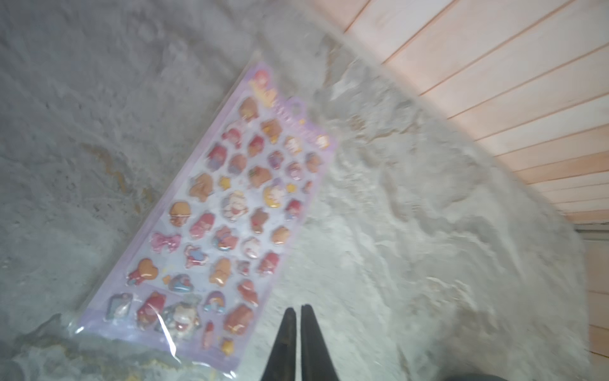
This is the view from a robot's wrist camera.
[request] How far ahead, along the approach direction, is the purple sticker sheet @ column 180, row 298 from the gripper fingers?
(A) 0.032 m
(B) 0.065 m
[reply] A
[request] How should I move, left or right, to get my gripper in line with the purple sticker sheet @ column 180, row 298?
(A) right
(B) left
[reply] B
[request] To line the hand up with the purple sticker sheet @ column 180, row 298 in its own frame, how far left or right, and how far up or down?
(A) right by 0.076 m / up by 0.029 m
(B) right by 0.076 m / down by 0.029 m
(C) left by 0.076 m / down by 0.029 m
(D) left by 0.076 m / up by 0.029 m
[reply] C
